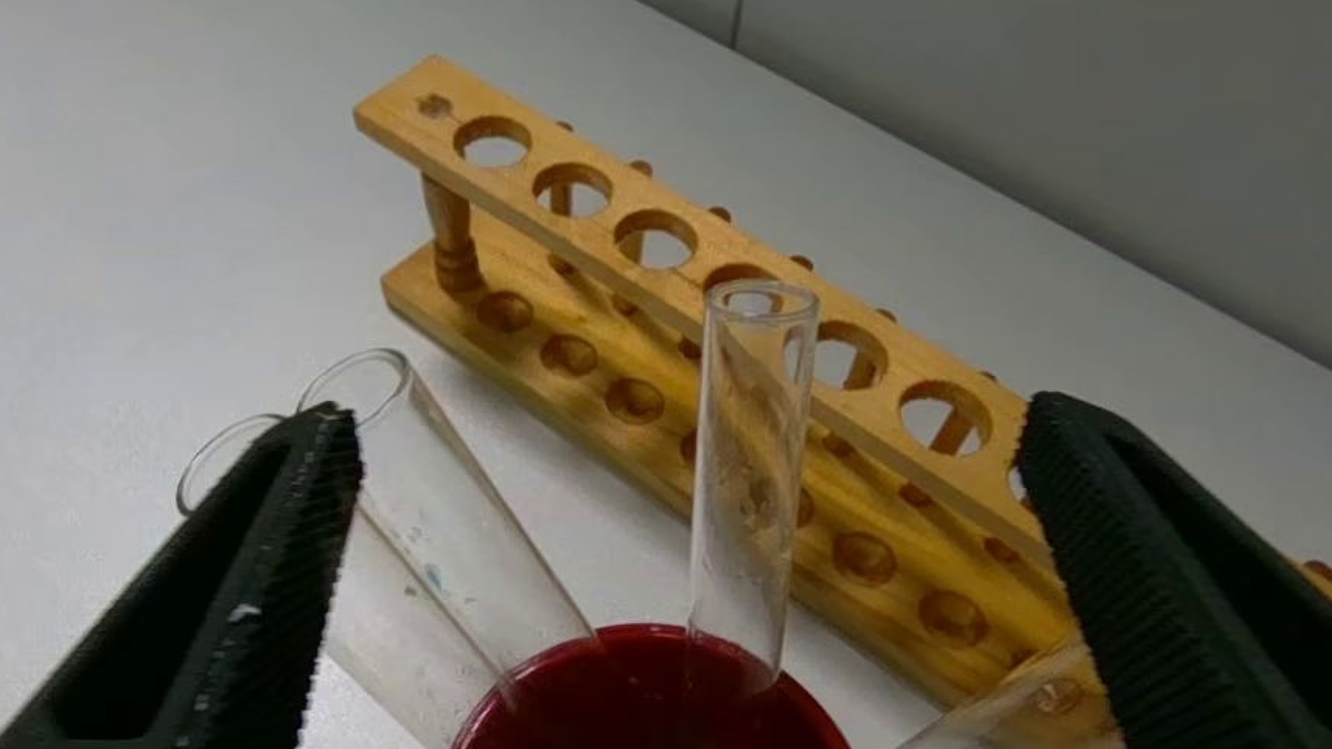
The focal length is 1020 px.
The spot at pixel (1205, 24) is 4 inches above the table.
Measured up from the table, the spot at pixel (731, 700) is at 3 inches.
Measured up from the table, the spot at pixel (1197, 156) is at 2 inches.
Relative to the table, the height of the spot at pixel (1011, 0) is 3 inches.
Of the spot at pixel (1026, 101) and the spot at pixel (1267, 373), the spot at pixel (1267, 373) is lower.
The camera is 11 inches above the table.
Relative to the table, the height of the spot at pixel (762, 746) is 3 inches.
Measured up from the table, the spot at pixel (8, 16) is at 0 inches.
